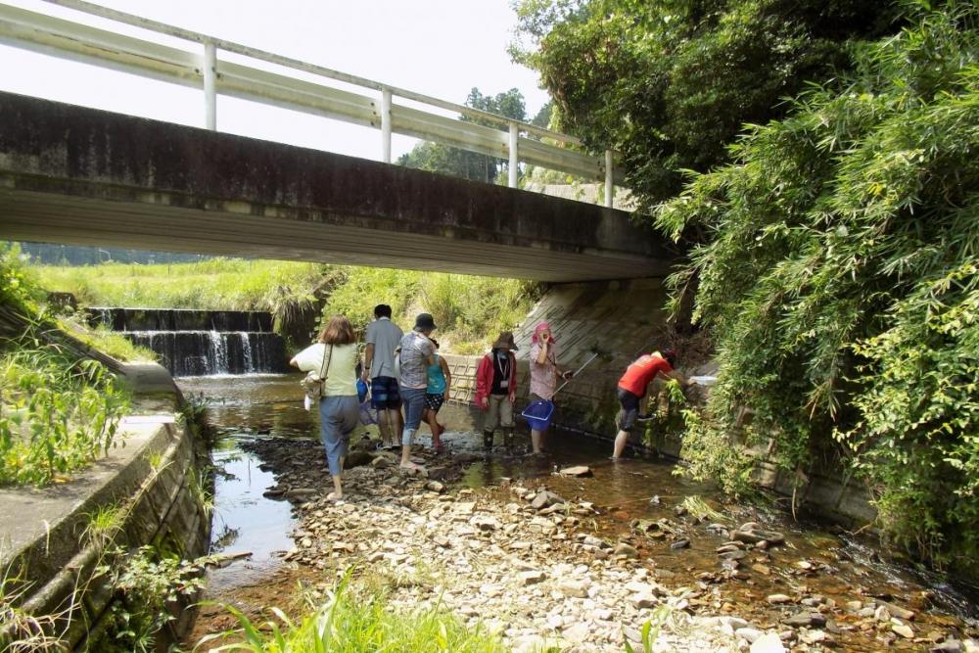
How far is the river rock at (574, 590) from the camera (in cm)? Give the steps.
Endpoints: (559, 587), (589, 588)
True size ≈ 24.0 cm
Apparent size = √((589 − 559)² + (588 − 587)²) = 30 px
Focal length ≈ 580 px
Distance from the camera = focal length × true size / apparent size = 580 × 24.0 / 30 = 464.0 cm
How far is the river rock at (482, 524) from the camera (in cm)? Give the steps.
Endpoints: (469, 521), (498, 524)
True size ≈ 29.4 cm
Apparent size = √((498 − 469)² + (524 − 521)²) = 29 px
Distance from the camera = focal length × true size / apparent size = 580 × 29.4 / 29 = 588.0 cm
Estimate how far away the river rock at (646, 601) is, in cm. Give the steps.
Endpoints: (629, 600), (658, 600)
True size ≈ 21.5 cm
Apparent size = 658 − 629 = 29 px
Distance from the camera = focal length × true size / apparent size = 580 × 21.5 / 29 = 430.0 cm
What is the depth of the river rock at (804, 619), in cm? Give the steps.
Endpoints: (782, 621), (826, 621)
True size ≈ 32.4 cm
Apparent size = 826 − 782 = 44 px
Distance from the camera = focal length × true size / apparent size = 580 × 32.4 / 44 = 427.1 cm
